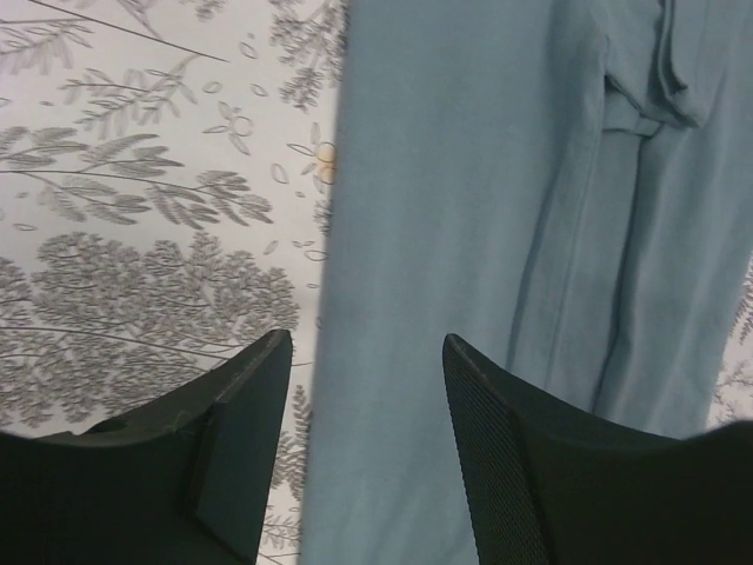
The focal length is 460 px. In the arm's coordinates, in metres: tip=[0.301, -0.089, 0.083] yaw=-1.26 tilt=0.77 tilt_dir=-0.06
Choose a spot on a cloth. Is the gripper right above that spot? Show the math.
Cloth: pixel (542, 193)
Where the gripper would land: (316, 302)
Offset right in the image ≈ 0.118 m
Offset up in the image ≈ 0.049 m
Image right, in the arm's axes = (cos(yaw), sin(yaw)) = (cos(-1.26), sin(-1.26)) = (0.306, -0.952)
Image up, in the arm's axes = (-sin(yaw), cos(yaw)) = (0.952, 0.306)
Move = offset right × image right + offset up × image up = 0.118 × (0.306, -0.952) + 0.049 × (0.952, 0.306) = (0.083, -0.097) m
Goal = tip + move = (0.301, -0.089) + (0.083, -0.097) = (0.384, -0.186) m
Length of the move = √(0.083² + (-0.097)²) = 0.128 m
Lined up (within 0.02 m)? 0.128 ≥ 0.02, so no
